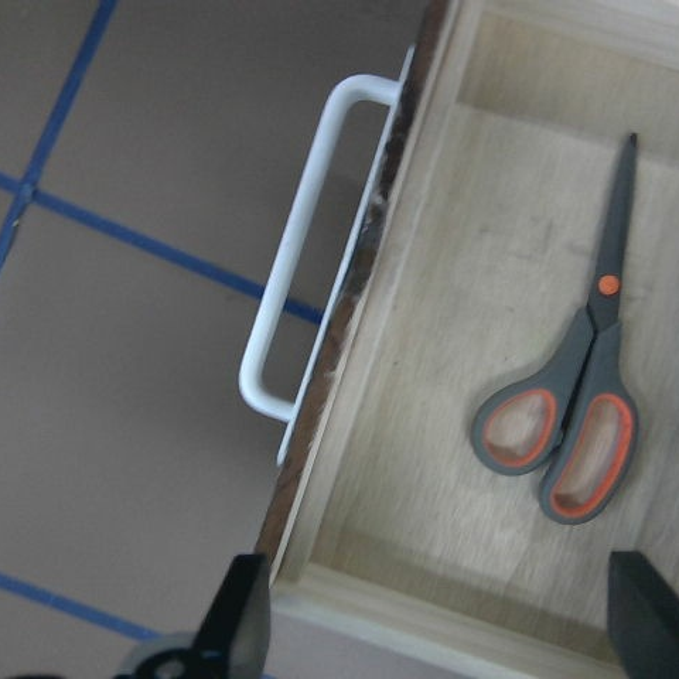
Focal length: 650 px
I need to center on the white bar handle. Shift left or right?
left
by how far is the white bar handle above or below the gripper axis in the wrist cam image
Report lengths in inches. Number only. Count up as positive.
+6.3
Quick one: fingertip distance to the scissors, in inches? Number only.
7.5
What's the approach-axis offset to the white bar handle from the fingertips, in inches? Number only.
6.4
